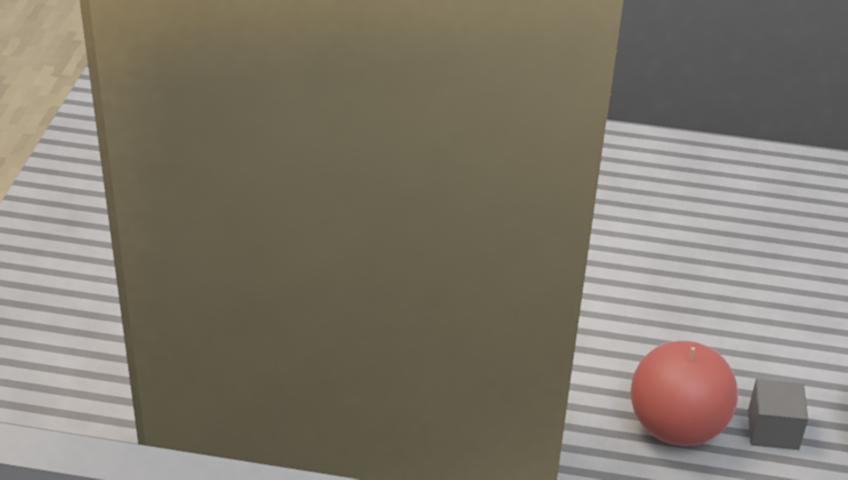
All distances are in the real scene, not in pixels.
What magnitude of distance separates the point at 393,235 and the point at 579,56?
0.136 metres

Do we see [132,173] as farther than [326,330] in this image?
No

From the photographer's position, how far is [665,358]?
1152 mm

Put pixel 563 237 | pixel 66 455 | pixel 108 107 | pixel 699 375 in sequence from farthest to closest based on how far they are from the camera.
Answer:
pixel 699 375
pixel 563 237
pixel 108 107
pixel 66 455

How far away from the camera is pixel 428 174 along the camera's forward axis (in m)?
0.747

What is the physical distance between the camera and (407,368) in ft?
2.734

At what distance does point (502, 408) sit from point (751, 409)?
1.300ft

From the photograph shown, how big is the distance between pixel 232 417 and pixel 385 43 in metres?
0.257

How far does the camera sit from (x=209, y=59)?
688 mm

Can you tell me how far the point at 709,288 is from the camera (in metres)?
1.325

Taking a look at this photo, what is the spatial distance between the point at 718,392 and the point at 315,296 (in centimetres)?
45.4

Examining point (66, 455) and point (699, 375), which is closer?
point (66, 455)

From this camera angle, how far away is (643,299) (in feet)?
4.301

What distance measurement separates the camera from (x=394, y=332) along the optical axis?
81.4 centimetres

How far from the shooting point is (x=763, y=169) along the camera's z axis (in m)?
1.459

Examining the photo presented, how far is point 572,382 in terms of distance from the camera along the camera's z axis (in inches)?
48.48

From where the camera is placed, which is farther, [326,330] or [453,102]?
[326,330]

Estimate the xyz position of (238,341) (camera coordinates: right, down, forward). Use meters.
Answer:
(-0.099, 0.054, 0.805)

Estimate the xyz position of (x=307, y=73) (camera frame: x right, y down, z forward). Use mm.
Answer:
(-54, -77, 700)

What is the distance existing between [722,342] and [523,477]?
41.9cm

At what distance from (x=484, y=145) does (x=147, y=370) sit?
8.85 inches

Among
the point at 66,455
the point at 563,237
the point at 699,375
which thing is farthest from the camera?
the point at 699,375

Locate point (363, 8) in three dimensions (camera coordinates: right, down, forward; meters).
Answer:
(-0.027, -0.104, 0.680)
